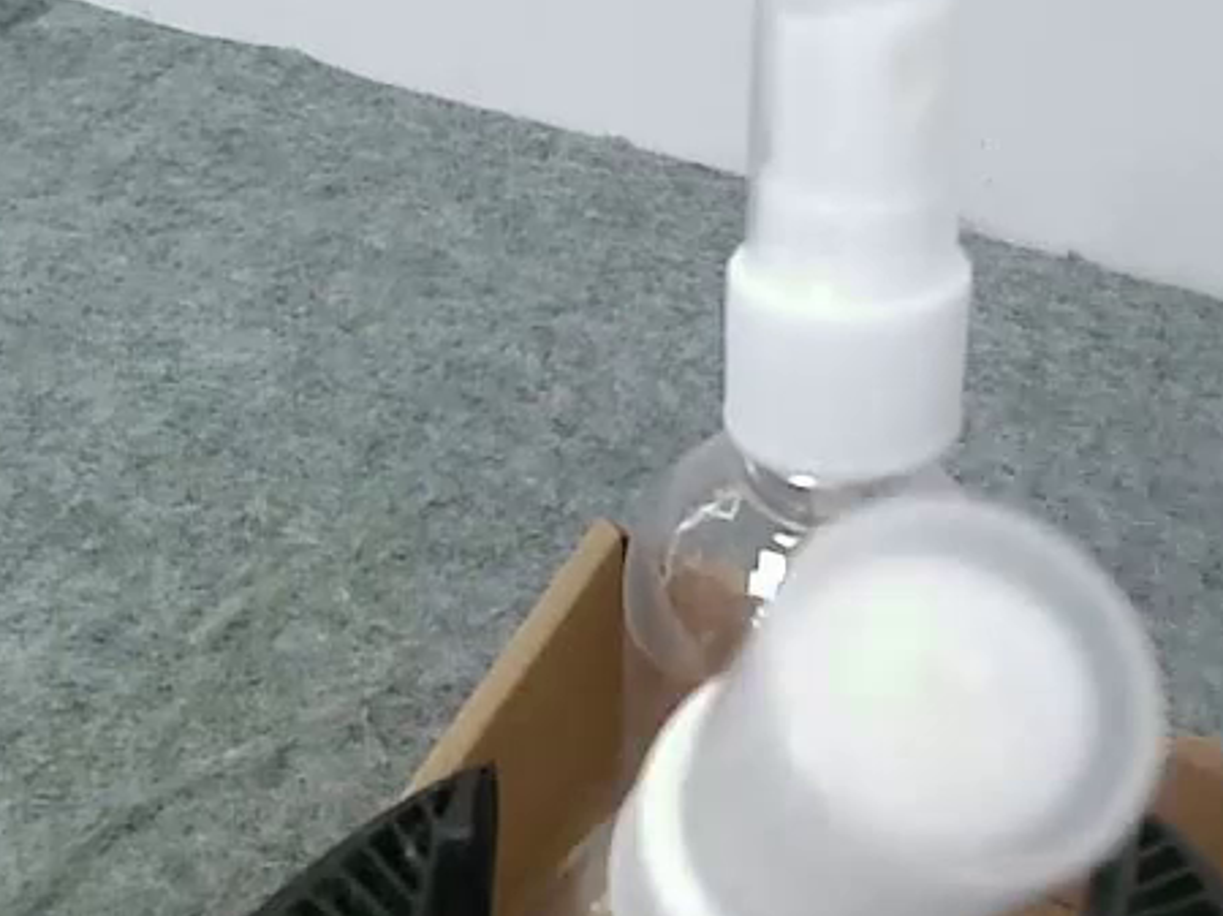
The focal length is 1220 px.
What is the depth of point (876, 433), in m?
0.12
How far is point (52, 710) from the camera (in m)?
0.23
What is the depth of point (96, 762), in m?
0.22
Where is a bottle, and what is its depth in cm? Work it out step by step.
Pixel: (849, 265)
Edge pixels: (727, 360), (960, 416)
Size in pixels = sqrt((960 - 727)**2 + (416 - 360)**2) = 240 px
Physical size ~ 2.3 cm
Distance = focal length * physical size / size in pixels = 1220 * 2.3 / 240 = 11.7 cm
